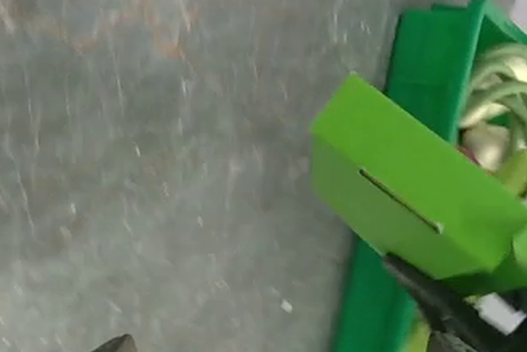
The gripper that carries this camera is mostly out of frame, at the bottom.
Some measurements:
Input: How far should the hand move laterally to line up with the green crate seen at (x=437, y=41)?
1: 11.0 centimetres to the left 2: 11.0 centimetres to the right
Output: 2
Input: What is the forward (approach-axis) distance from the jaw tips to the green crate?
1: 33.1 centimetres 2: 16.9 centimetres 3: 8.6 centimetres 4: 65.0 centimetres
Output: 1
